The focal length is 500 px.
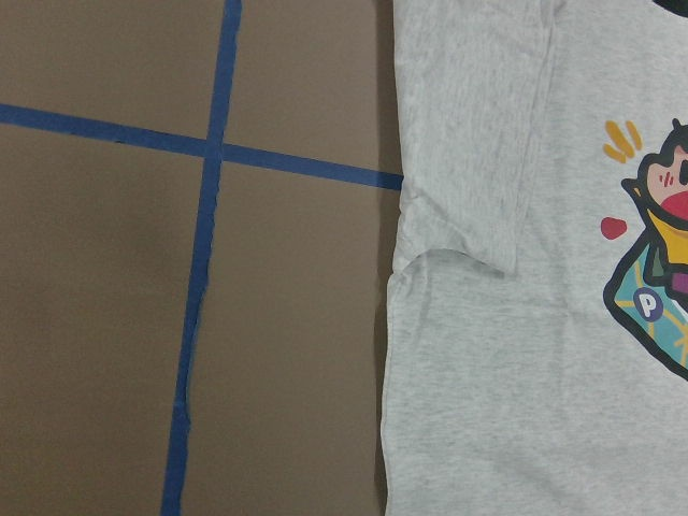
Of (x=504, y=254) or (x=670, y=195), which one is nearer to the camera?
(x=504, y=254)

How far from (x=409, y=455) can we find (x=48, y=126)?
25.9cm

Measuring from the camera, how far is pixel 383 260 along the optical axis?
0.970ft

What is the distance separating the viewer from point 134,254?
255 mm

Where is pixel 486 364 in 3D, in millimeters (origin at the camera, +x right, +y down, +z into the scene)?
(86, 63, 303)

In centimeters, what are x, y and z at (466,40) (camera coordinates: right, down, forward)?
(7.8, -14.2, 32.1)

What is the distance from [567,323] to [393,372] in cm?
12.5

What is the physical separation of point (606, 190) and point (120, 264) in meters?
0.314

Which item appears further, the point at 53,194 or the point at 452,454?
the point at 452,454

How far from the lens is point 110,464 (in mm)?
242

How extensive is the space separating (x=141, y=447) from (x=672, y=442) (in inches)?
13.41

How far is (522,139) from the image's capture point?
325mm

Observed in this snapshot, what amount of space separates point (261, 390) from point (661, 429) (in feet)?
0.903

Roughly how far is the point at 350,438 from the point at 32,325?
17.2 centimetres

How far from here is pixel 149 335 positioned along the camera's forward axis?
0.831ft

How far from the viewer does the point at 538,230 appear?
0.325 metres

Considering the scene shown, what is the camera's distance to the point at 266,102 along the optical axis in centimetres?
28.4

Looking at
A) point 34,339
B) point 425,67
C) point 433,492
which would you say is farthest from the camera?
point 425,67

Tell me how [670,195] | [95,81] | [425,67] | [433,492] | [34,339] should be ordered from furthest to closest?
1. [670,195]
2. [425,67]
3. [433,492]
4. [95,81]
5. [34,339]

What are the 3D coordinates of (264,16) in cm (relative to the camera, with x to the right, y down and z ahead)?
(-4.6, -14.1, 28.9)

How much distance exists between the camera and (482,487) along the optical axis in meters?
0.295

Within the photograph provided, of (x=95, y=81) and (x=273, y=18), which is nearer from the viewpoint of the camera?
(x=95, y=81)

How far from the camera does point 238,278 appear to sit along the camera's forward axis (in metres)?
0.269
